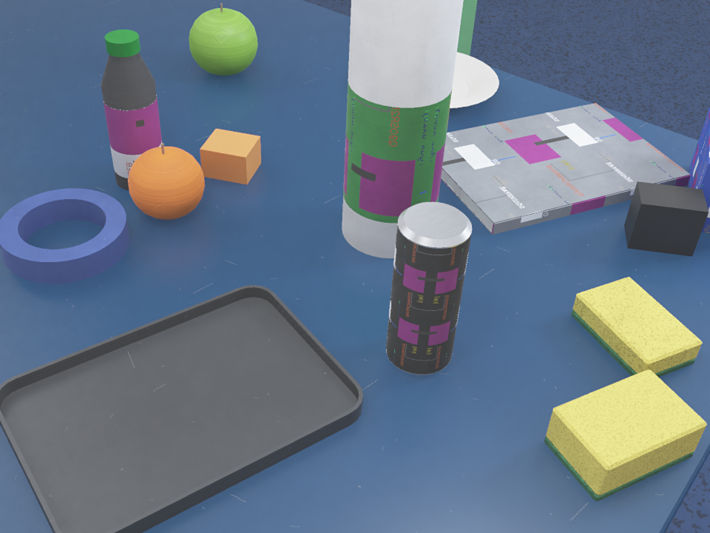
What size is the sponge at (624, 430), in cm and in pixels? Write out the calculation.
True size ~ 9.8 cm
Opposite edges: (561, 461), (684, 403)
Size in the image = sqrt((684 - 561)**2 + (461 - 403)**2) = 136 px
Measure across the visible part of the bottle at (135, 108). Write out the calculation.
True size ~ 4.8 cm
Opposite edges: (105, 113), (157, 105)
Size in the image = sqrt((157 - 105)**2 + (113 - 105)**2) = 53 px
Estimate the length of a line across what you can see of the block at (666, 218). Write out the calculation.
True size ~ 6.2 cm
Opposite edges: (662, 252), (670, 185)
Size in the image = sqrt((670 - 662)**2 + (252 - 185)**2) = 67 px
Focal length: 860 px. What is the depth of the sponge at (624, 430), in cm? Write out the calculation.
Depth = focal length * true size / size in the image = 860 * 9.8 / 136 = 62.0 cm
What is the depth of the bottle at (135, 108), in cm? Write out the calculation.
Depth = focal length * true size / size in the image = 860 * 4.8 / 53 = 77.9 cm
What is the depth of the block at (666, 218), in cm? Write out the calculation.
Depth = focal length * true size / size in the image = 860 * 6.2 / 67 = 79.6 cm
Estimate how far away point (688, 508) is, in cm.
131.0
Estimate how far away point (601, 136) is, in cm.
95.0
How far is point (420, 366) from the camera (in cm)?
66.3
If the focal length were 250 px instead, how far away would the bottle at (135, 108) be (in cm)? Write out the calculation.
Depth = focal length * true size / size in the image = 250 * 4.8 / 53 = 22.6 cm
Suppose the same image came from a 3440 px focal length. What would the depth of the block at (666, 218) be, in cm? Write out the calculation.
Depth = focal length * true size / size in the image = 3440 * 6.2 / 67 = 318.3 cm
